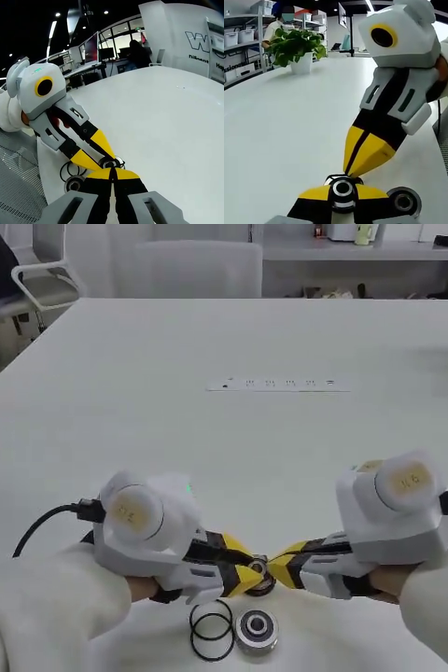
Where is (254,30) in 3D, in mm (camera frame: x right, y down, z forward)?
(-1474, -1491, 1755)

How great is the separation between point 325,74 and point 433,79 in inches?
24.85

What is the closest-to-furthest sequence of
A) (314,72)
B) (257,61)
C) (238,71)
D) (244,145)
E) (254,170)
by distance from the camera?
(254,170), (244,145), (314,72), (238,71), (257,61)

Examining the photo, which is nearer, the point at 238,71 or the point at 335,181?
the point at 335,181

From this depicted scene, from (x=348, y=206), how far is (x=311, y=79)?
0.59 meters

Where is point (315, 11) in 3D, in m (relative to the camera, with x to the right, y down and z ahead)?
(-0.778, -3.431, 3.623)

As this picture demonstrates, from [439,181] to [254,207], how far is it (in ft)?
0.78

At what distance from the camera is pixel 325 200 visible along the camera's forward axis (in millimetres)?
80

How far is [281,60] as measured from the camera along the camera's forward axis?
2.313ft

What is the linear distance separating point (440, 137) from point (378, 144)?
0.685 feet

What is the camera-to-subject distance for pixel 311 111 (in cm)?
32.0

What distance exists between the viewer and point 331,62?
120.1 centimetres

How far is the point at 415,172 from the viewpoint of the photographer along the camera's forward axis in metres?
0.14

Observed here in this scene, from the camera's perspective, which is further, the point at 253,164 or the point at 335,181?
the point at 253,164

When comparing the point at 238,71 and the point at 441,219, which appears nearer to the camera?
the point at 441,219

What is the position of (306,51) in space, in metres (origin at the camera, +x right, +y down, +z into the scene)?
(-0.177, -0.352, 0.721)

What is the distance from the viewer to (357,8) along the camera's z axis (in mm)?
4237

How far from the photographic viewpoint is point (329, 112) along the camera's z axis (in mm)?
305

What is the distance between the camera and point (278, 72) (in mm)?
977

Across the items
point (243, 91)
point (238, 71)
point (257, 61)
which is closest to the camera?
point (243, 91)

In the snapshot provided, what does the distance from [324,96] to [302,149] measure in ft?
0.75

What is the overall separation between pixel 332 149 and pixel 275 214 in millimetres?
125

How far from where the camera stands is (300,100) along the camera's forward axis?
384 mm
